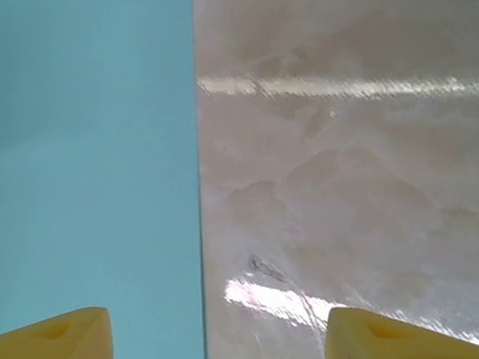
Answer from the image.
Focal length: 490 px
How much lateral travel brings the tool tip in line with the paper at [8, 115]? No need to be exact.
Left by 10 centimetres.
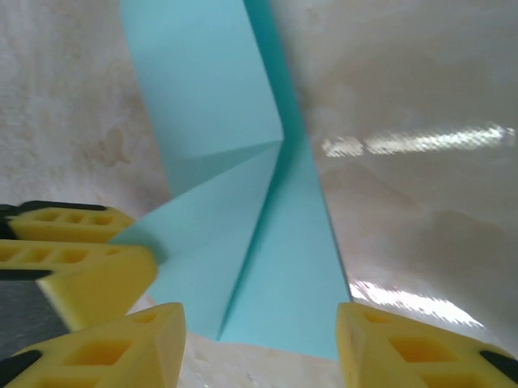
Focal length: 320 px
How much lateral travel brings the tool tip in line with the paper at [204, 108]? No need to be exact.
Left by 3 centimetres.
